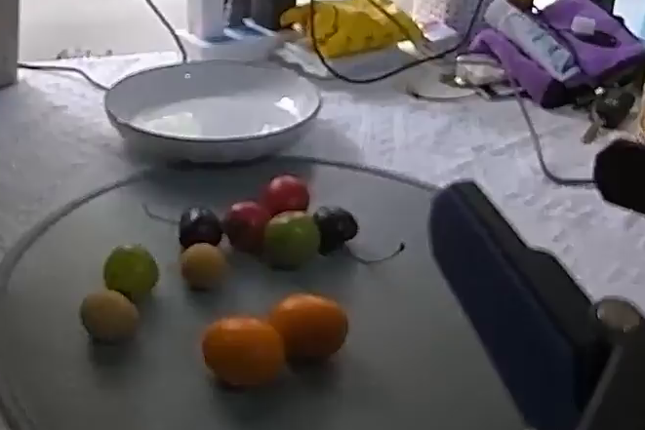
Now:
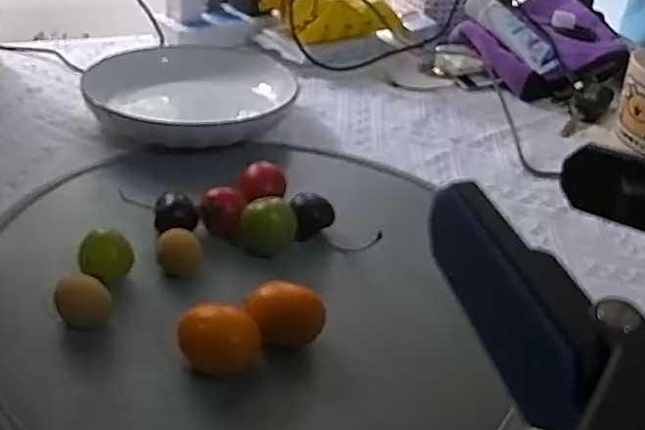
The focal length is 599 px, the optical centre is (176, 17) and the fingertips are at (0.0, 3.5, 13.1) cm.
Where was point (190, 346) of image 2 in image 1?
[215, 358]
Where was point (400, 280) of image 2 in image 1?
[421, 289]
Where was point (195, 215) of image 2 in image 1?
[219, 230]
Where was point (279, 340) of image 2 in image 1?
[303, 352]
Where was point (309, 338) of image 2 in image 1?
[333, 349]
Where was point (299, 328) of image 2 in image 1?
[322, 339]
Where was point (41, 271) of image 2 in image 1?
[68, 287]
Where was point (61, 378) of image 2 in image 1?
[89, 391]
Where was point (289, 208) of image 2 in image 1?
[312, 221]
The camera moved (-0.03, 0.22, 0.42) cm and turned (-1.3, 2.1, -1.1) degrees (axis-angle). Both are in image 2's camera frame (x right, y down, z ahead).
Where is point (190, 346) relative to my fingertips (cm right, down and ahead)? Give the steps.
Same point in image 1: (215, 358)
Lens distortion: too large to triangulate
Depth ≈ 22.6 cm
Right of the camera ≈ 0.6 cm
Down from the camera ≈ 13.9 cm
From the fingertips = (right, down, depth) − fingertips = (0.6, 13.9, 22.6) − (0.0, 3.5, 13.1) = (0.6, 10.4, 9.5) cm
If I closed now, would that point be between the fingertips? no
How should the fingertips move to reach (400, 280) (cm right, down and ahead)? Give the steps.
Same point in image 1: (421, 289)
Lens distortion: too large to triangulate
Depth ≈ 29.0 cm
Right of the camera ≈ 12.3 cm
Down from the camera ≈ 14.5 cm
From the fingertips = (right, down, depth) − fingertips = (12.3, 14.5, 29.0) − (0.0, 3.5, 13.1) = (12.3, 11.0, 15.9) cm
If I closed now, would that point be between the fingertips? no
